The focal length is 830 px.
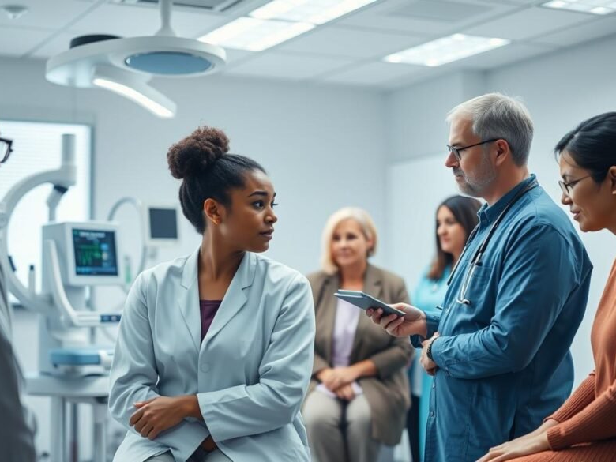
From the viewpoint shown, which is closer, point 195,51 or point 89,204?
point 195,51

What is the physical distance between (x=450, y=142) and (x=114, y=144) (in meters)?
3.81

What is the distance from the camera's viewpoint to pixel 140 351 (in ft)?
7.08

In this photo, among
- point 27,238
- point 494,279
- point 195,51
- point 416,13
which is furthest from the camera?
point 27,238

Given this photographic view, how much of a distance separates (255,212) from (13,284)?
1.97 metres

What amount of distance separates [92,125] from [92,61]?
1.89 metres

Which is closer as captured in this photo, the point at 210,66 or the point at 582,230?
the point at 582,230

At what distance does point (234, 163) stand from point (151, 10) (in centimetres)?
224

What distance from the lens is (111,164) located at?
555 cm

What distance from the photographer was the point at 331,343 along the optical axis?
397 cm

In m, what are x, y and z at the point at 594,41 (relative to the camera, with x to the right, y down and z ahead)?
(1.74, -1.15, 4.99)

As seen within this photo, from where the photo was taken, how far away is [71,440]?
4.10 meters

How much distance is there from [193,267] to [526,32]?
320 cm

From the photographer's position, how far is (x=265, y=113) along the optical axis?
6086 millimetres

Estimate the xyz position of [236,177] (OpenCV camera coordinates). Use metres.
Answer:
(-0.19, -0.15, 2.26)

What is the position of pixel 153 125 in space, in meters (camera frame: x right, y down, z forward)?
(-1.06, -0.72, 5.70)

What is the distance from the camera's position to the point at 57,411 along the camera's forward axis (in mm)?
3900

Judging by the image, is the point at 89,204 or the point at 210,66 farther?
the point at 89,204

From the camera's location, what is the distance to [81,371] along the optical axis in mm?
3796

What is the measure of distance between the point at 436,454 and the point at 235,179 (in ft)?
2.94

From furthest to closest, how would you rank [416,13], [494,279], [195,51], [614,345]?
1. [416,13]
2. [195,51]
3. [494,279]
4. [614,345]

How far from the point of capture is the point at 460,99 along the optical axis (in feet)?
18.6

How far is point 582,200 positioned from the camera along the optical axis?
181 cm
